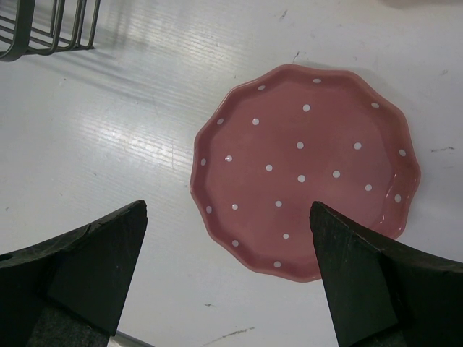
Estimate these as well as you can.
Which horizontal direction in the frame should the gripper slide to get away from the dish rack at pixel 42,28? right
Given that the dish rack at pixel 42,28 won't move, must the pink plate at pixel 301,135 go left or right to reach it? left
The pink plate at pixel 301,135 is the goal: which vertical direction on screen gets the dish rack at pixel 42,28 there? down
